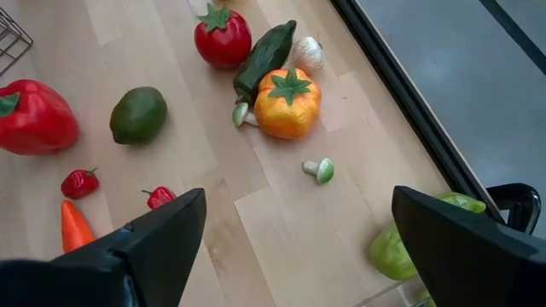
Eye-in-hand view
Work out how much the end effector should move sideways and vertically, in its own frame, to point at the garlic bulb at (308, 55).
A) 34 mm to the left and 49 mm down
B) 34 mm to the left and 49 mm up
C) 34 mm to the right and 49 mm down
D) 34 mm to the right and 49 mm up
D
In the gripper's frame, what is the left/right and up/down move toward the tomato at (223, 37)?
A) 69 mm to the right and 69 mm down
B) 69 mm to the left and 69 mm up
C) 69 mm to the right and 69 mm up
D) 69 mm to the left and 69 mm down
B
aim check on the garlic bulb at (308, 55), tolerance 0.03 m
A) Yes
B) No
B
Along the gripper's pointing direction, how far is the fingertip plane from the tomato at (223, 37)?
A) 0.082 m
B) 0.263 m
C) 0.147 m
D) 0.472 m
B
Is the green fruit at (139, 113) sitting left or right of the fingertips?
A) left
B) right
A
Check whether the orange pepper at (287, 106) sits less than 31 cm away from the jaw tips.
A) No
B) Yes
B
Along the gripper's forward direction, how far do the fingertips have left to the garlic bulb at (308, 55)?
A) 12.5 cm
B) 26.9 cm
B
